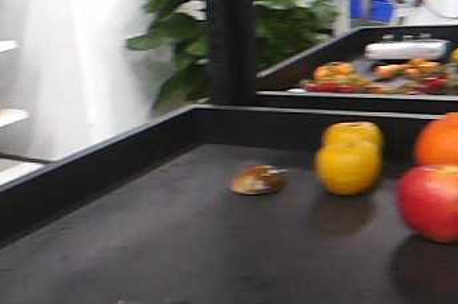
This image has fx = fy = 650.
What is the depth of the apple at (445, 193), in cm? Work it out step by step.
Physical size ~ 8.4 cm
Endpoints: (445, 165), (445, 241)
Size in the image = 241 - 165 = 76 px
Depth = focal length * physical size / size in the image = 650 * 8.4 / 76 = 71.8 cm
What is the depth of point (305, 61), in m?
1.549
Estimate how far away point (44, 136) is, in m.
3.070
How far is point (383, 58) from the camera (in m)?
1.609
